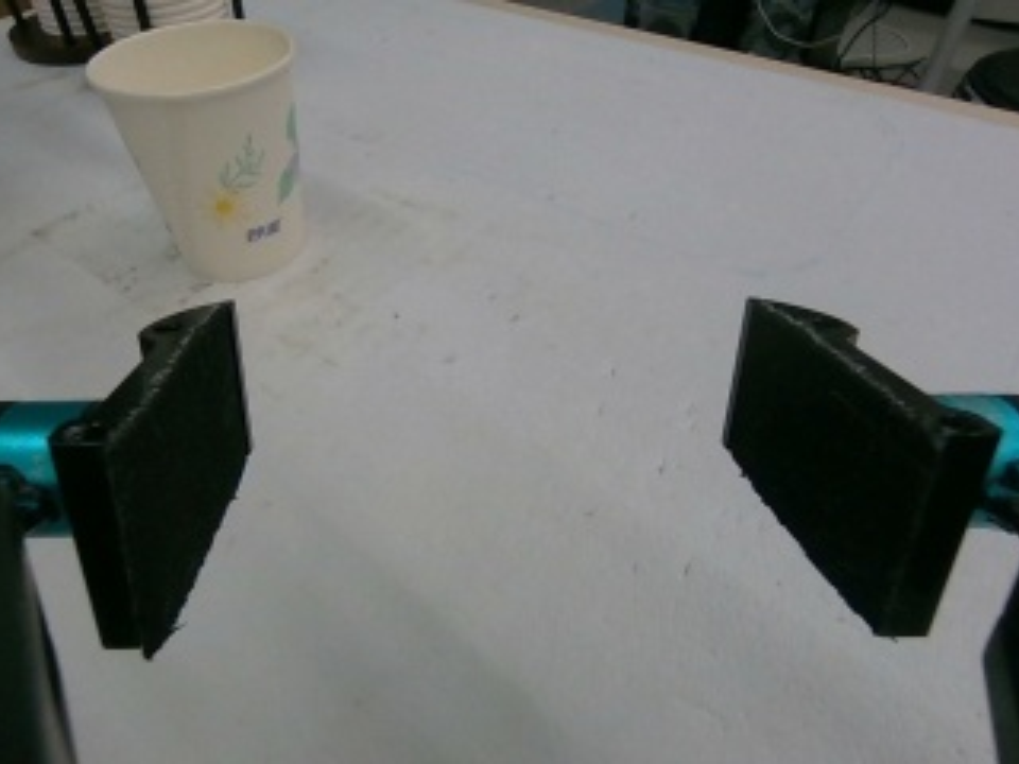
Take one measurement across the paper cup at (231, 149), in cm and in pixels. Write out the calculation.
Physical size ≈ 5.8 cm
Edge pixels: (134, 156), (296, 145)
Size in the image = √((296 - 134)² + (156 - 145)²) = 162 px
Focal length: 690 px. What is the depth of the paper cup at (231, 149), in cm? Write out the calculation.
Depth = focal length · physical size / size in the image = 690 · 5.8 / 162 = 24.7 cm
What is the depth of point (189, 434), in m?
0.090
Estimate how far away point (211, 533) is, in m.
0.096
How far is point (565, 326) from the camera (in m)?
0.253
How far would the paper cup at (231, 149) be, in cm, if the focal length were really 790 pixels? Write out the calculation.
Depth = focal length · physical size / size in the image = 790 · 5.8 / 162 = 28.3 cm
